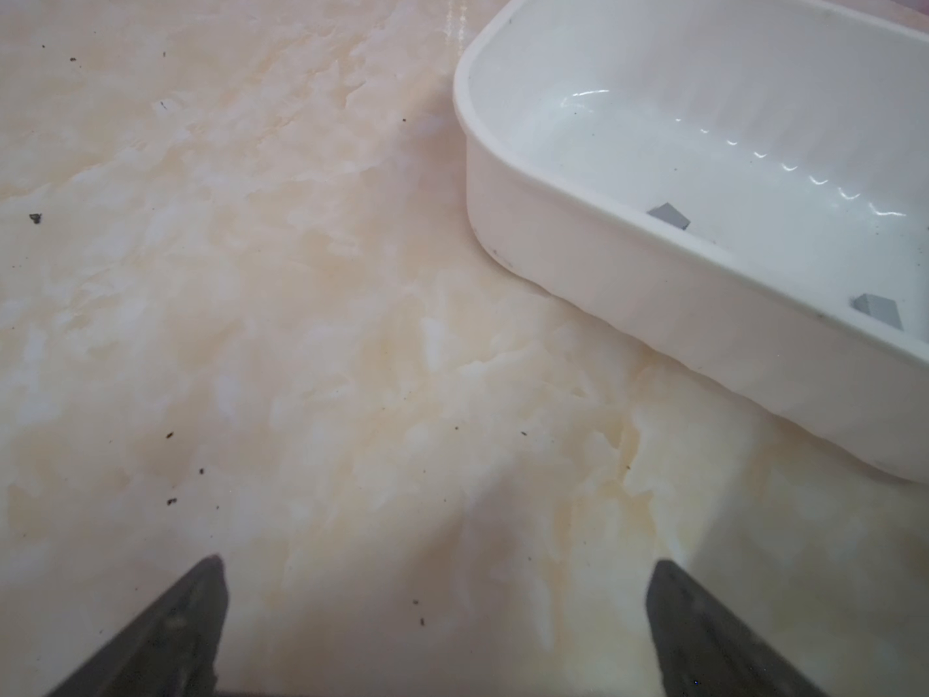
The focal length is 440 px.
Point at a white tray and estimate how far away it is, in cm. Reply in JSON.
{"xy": [865, 158], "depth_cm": 21.2}
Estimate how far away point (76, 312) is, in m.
0.185
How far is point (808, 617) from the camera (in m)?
0.142
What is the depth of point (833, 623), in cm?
14.1
